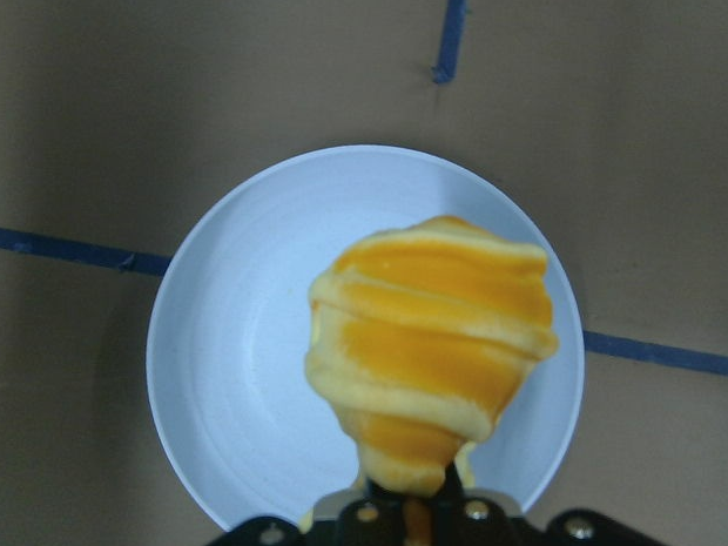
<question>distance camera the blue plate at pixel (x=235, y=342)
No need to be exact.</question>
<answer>Approx. 27 cm</answer>
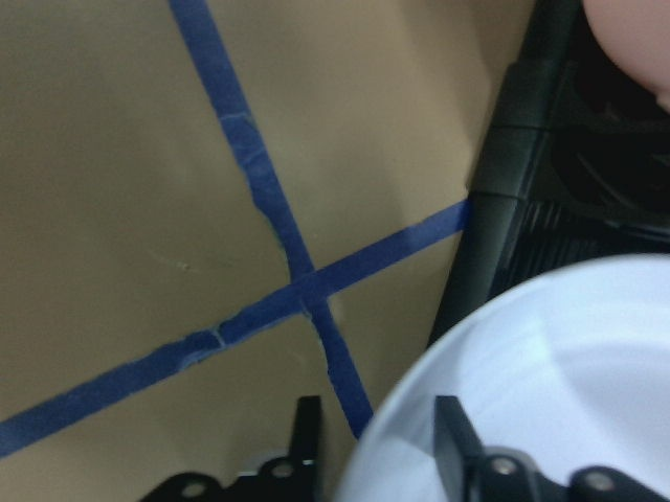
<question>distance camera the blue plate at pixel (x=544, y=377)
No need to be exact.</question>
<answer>Approx. 18 cm</answer>
